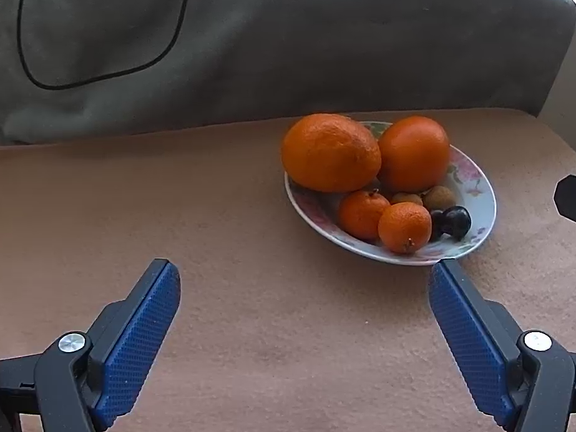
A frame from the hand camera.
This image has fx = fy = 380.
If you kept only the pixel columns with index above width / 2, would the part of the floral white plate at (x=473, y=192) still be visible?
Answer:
Yes.
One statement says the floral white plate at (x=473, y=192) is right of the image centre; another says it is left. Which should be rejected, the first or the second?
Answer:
The second.
